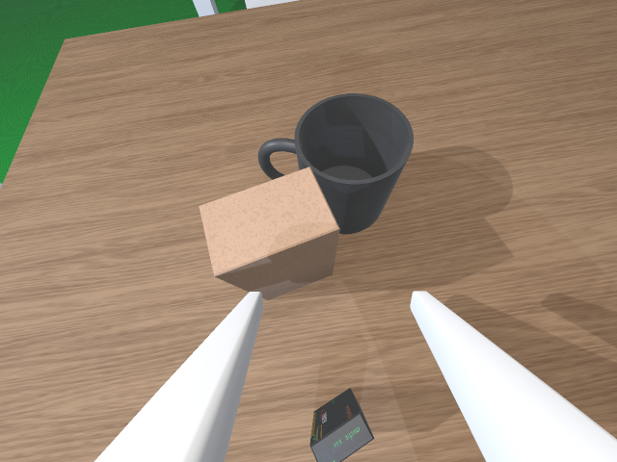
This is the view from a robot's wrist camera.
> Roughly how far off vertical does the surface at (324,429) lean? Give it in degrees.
1°
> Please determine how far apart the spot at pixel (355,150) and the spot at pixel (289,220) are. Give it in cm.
14.6 centimeters
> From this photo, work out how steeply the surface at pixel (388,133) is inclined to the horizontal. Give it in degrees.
90°
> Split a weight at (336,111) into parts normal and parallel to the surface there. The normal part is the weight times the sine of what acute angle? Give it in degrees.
0°
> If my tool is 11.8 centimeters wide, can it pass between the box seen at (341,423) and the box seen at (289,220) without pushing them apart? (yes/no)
no
